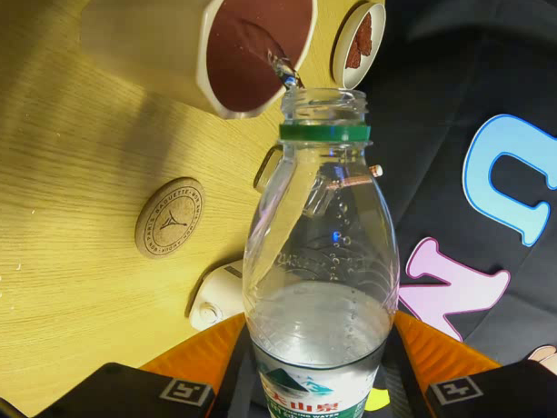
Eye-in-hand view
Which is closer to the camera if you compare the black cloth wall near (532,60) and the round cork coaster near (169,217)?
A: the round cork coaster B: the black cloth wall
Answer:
A
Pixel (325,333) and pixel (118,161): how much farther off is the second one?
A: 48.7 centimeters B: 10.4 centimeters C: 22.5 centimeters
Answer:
B
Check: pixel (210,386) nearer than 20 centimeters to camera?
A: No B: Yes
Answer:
B
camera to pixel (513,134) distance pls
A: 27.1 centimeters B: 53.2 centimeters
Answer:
B
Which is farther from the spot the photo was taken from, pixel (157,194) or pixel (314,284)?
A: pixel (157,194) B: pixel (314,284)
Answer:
A
